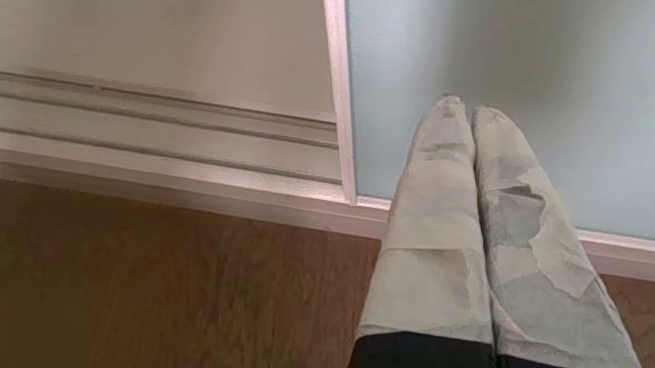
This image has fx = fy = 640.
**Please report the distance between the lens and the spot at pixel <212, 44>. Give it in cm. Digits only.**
77.2

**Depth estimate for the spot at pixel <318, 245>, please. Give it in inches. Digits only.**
29.4

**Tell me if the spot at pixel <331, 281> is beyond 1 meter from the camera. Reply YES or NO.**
NO

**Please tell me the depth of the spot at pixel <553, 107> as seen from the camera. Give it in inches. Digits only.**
17.2

